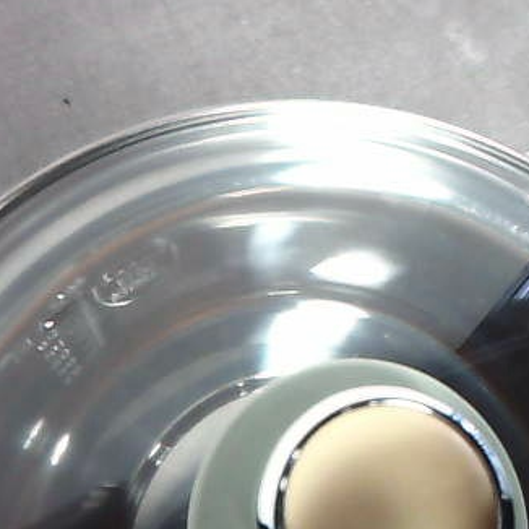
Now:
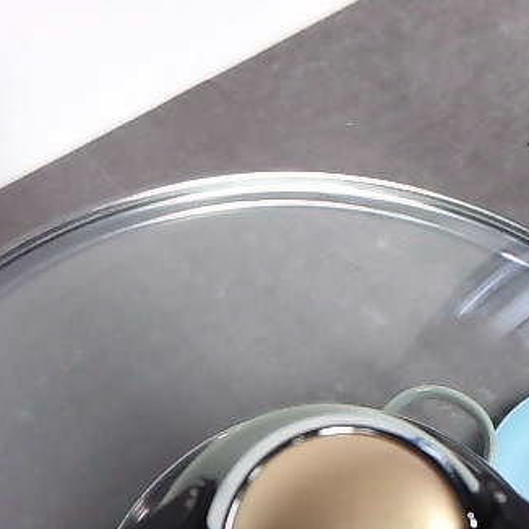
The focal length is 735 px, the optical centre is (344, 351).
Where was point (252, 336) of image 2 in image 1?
[271, 21]
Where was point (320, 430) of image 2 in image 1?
moved
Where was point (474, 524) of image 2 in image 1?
on the gripper
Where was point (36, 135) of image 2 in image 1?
out of view
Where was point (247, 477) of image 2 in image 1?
moved
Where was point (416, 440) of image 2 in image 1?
moved
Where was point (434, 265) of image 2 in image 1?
out of view
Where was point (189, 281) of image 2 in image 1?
out of view
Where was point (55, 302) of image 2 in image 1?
out of view
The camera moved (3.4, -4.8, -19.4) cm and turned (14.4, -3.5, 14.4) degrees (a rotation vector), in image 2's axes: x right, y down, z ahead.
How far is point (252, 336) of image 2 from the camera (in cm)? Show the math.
In image 1: (271, 21)
Lens distortion: small
Corrected for the turn = (271, 21) rotated by (-14.4, 3.5, -14.4) degrees = (268, 244)
Parallax in y = 244 - 336 = -92 px
Pixels from centre = 244 - 351 = -107 px
Depth = (focal length * move down - pixels from centre * move ahead) / parallax = (735 * (-4.8) - (-107) * (-19.4)) / (-92) = (-3528 - 2075.8) / (-92) = -5603.8 / (-92) = 60.9 cm
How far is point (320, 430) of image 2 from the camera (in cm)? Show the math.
In image 1: it moved, so can't triangulate
Depth by eye ~ 11.2 cm
